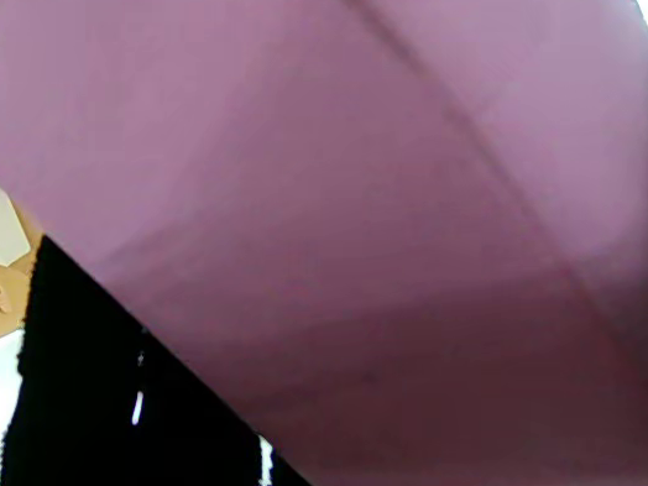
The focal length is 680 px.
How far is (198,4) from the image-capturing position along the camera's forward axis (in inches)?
2.24

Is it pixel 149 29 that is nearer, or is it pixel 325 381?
pixel 149 29

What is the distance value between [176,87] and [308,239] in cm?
2.0

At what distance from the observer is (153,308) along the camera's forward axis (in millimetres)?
81

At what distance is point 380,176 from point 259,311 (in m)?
0.02

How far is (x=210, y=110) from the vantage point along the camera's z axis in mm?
63

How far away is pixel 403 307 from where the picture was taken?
0.242 ft

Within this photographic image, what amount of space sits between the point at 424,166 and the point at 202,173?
0.02m

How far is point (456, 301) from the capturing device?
72 mm

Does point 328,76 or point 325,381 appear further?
point 325,381

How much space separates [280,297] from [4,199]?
0.45m

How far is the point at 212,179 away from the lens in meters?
0.07

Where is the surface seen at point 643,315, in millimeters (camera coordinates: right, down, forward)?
(30, 7, 71)

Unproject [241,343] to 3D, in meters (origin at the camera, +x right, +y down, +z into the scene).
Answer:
(-0.010, 0.012, 0.082)

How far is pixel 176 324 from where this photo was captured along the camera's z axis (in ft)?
0.27

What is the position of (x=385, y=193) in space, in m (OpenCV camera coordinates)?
(0.005, -0.004, 0.065)

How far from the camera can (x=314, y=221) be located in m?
0.07

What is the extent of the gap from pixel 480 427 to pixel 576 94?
0.128ft

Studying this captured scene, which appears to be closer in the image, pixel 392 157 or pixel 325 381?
pixel 392 157

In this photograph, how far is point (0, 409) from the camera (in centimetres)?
40.8
